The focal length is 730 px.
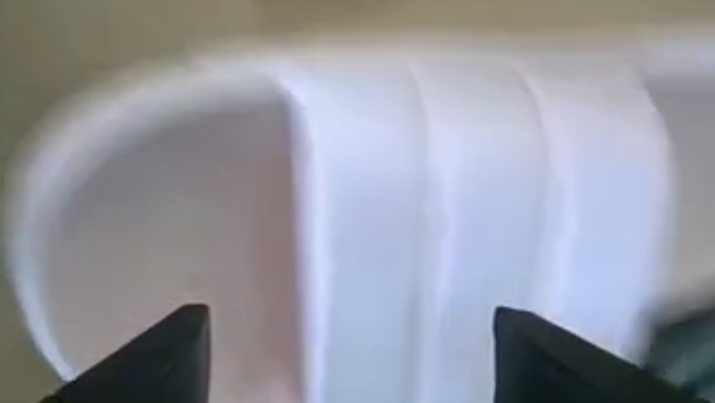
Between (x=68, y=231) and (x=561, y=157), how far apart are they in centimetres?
9.9

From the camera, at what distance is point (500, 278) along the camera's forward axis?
15.4 centimetres

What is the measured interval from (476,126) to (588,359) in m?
0.06

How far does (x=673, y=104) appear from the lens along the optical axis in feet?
0.64

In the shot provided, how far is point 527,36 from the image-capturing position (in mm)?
197

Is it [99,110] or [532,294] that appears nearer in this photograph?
[99,110]

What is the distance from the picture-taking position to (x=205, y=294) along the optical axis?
6.24 inches

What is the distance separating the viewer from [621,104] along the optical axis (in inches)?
6.24

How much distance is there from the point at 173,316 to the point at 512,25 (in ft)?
0.43

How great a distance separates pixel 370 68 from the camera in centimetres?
14.2

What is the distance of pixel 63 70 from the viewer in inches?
5.64

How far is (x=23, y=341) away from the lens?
16.6cm

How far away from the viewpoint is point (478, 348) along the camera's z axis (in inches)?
6.27

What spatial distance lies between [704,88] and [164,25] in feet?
0.45

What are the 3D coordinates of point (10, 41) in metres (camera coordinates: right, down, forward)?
(-0.068, -0.031, 0.136)

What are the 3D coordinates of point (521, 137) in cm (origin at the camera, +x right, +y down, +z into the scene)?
(3.1, -1.2, 14.5)

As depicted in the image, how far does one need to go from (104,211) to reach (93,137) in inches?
0.65

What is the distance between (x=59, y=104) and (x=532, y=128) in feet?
0.32

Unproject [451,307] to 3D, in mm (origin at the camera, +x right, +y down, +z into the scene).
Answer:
(19, 22, 153)
